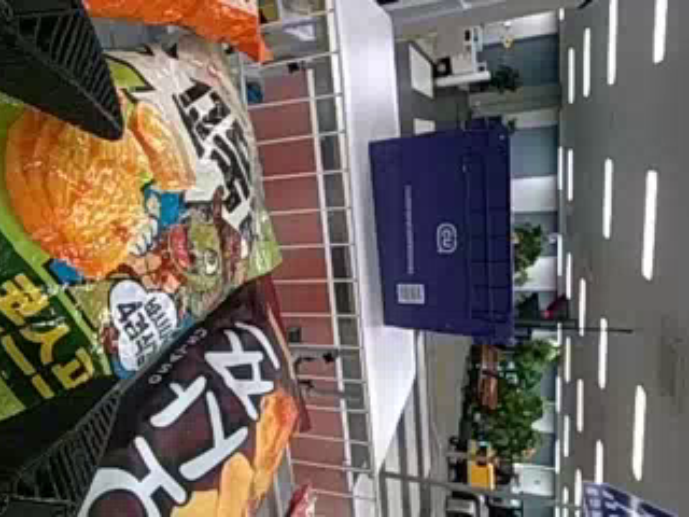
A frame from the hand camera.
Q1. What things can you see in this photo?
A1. I can see snack bags, a dark blue crate, a wire rack, a white table, green plants, ceiling lights and black gripper fingers.

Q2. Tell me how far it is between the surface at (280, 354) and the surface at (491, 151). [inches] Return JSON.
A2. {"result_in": 34.7}

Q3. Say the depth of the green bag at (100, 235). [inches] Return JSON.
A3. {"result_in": 7.0}

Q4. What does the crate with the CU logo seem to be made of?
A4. It seems to be made of plastic.

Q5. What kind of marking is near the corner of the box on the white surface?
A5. There is a small white square that looks like a QR code.

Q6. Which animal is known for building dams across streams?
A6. The beaver

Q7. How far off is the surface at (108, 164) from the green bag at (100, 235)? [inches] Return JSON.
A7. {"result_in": 1.2}

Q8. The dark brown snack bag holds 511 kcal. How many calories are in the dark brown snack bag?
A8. 511 kcal

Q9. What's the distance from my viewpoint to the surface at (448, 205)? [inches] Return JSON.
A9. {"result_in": 44.3}

